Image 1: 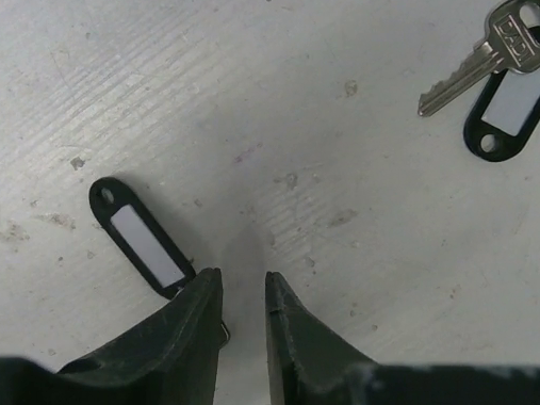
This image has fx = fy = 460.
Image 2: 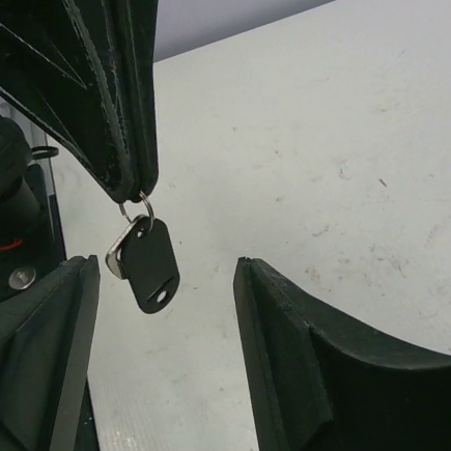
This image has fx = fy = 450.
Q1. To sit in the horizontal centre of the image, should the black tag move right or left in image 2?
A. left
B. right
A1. B

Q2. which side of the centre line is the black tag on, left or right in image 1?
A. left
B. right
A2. B

